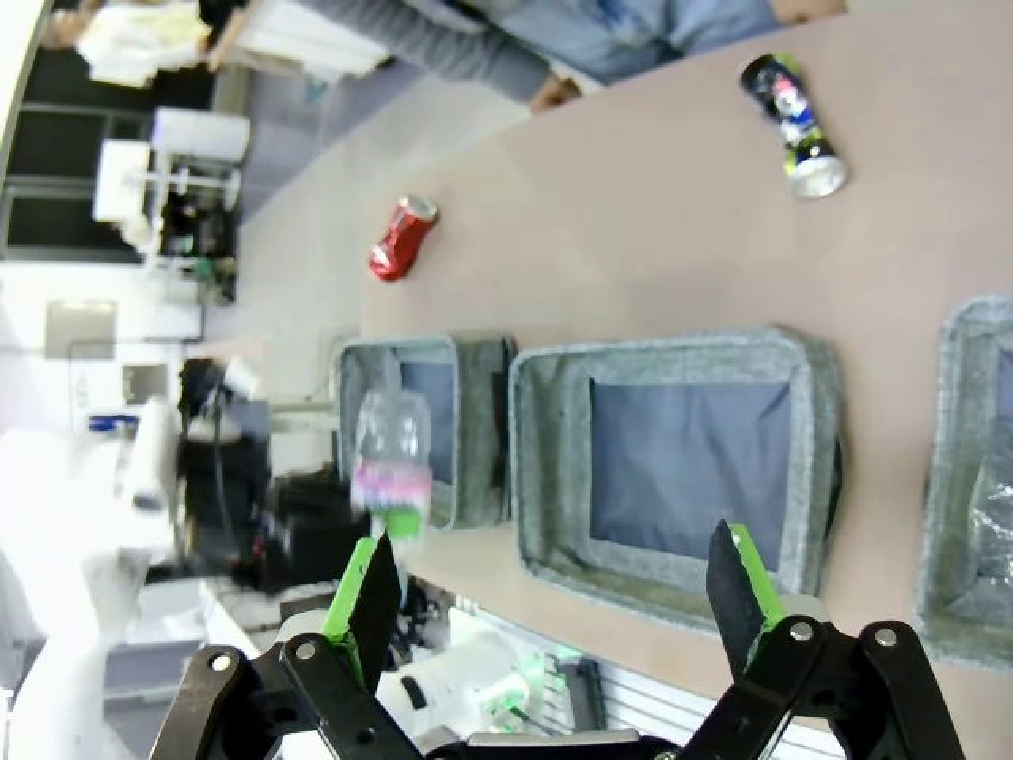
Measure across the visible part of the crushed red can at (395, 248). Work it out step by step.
Actual size ≈ 13.0 cm
Edge pixels: (379, 278), (425, 198)
Apparent size = √((425 − 379)² + (278 − 198)²) = 92 px
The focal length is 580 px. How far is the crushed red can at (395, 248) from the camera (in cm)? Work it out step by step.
Depth = focal length × actual size / apparent size = 580 × 13.0 / 92 = 82.0 cm
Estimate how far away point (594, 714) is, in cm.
73.9
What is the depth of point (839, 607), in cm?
38.3
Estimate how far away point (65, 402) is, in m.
4.82
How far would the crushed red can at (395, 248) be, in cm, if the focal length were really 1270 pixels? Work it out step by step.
Depth = focal length × actual size / apparent size = 1270 × 13.0 / 92 = 179.5 cm
